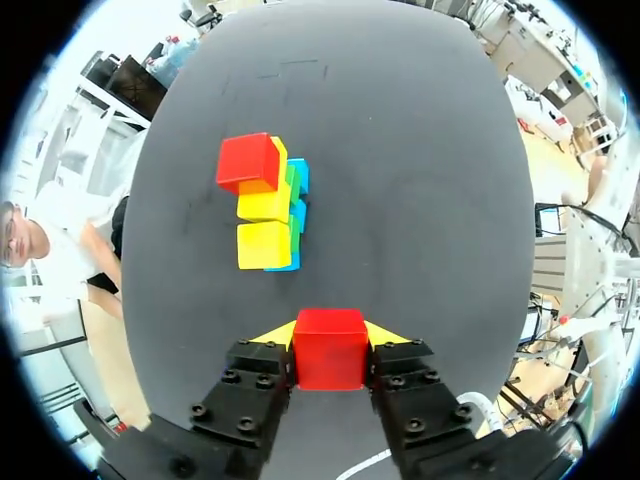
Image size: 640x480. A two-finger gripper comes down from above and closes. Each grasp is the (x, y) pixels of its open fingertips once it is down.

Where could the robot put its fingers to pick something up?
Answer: [[212, 196], [311, 193]]

